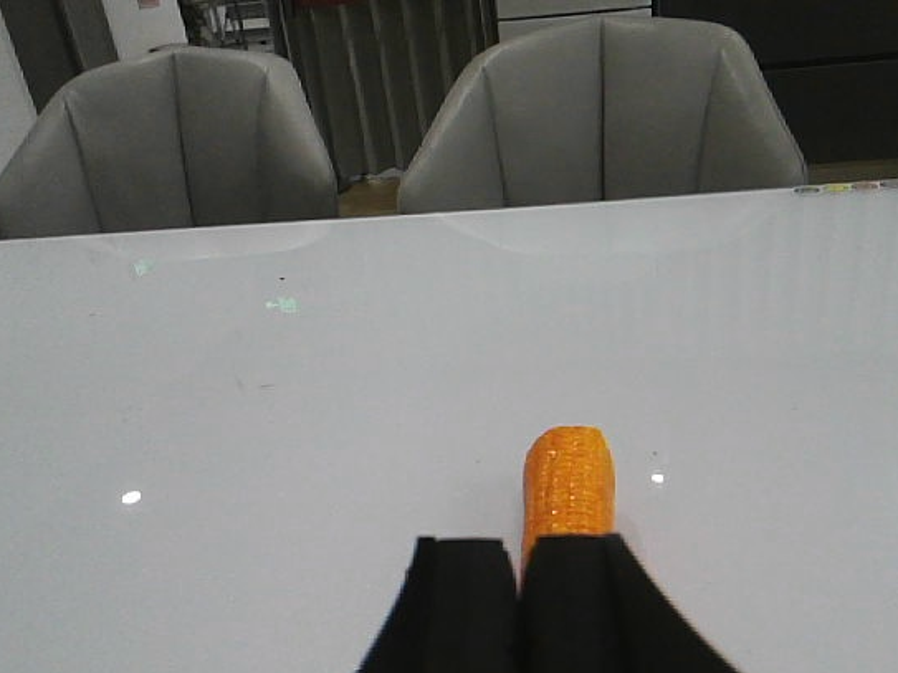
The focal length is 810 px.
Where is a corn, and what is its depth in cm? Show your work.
Position in the image: (569, 472)
Opposite edges: (524, 495), (614, 497)
Apparent size = √((614 − 524)² + (497 − 495)²) = 90 px
Real size ≈ 4.0 cm
Depth = focal length × real size / apparent size = 810 × 4.0 / 90 = 36.0 cm
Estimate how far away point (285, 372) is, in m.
0.583
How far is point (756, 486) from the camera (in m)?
0.418
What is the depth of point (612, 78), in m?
1.003
